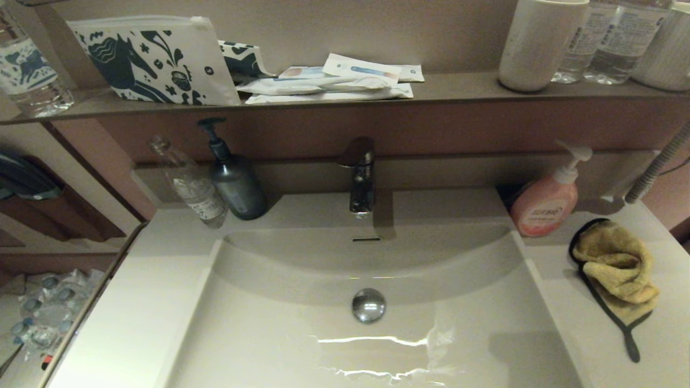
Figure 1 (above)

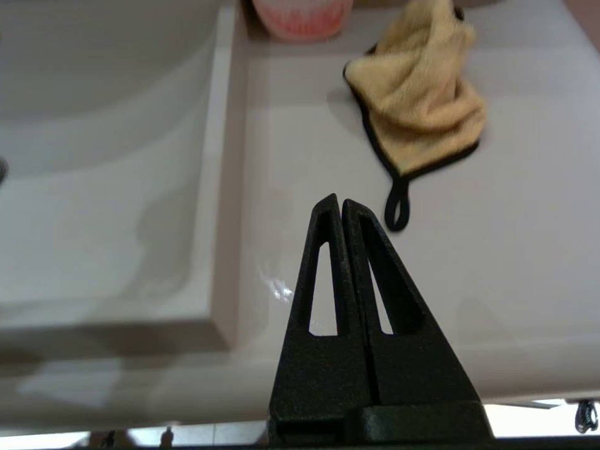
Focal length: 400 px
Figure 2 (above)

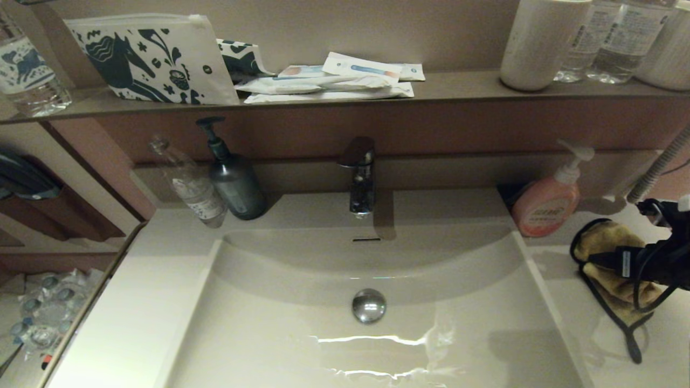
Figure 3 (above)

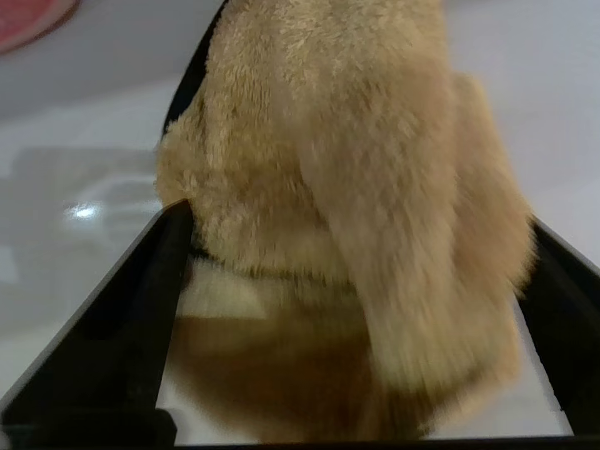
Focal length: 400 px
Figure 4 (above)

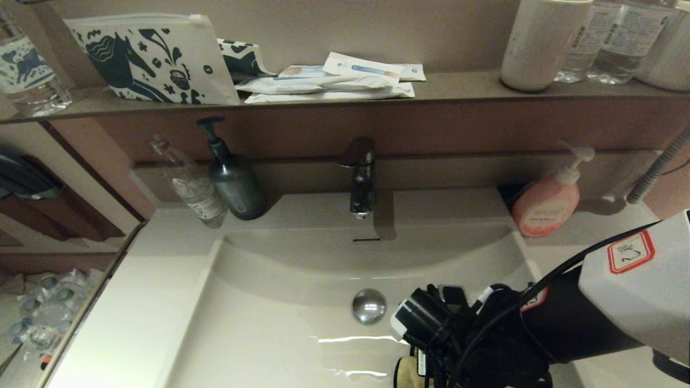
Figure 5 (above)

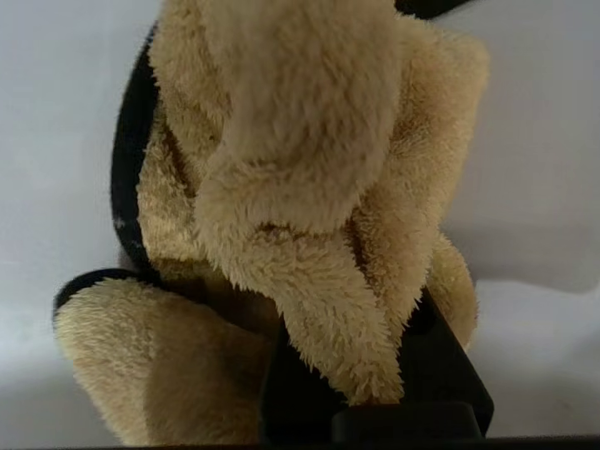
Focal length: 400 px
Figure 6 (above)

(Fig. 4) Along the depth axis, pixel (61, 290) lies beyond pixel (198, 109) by 1.1 inches.
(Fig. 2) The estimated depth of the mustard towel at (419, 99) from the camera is 12.4 inches.
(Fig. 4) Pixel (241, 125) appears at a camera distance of 4.6 inches.
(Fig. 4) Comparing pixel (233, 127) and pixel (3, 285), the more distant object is pixel (3, 285).
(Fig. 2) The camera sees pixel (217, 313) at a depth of 9.4 inches.
